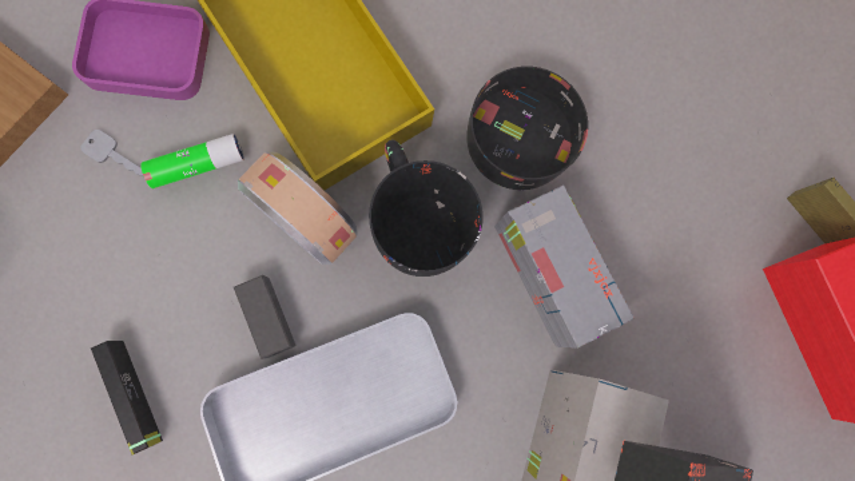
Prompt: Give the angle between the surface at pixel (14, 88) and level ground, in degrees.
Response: 0

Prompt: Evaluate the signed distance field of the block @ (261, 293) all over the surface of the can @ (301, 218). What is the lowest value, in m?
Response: 0.033

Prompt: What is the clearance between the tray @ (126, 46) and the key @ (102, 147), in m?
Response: 0.032

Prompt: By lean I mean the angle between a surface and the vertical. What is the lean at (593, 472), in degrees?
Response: 90

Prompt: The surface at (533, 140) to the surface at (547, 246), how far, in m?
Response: 0.107

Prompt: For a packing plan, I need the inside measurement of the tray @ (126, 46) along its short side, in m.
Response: 0.064

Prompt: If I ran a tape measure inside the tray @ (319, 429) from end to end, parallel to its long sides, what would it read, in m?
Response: 0.165

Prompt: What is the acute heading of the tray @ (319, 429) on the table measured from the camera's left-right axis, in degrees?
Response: 22

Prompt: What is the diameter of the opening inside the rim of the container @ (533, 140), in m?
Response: 0.085

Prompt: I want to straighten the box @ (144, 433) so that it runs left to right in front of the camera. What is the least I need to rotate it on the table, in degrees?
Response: 65

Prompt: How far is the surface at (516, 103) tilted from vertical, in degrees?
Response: 90

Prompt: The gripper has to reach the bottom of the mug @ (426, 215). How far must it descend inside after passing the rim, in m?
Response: 0.070

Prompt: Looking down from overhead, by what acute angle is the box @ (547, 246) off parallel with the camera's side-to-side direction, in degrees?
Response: 64

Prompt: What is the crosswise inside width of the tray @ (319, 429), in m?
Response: 0.080

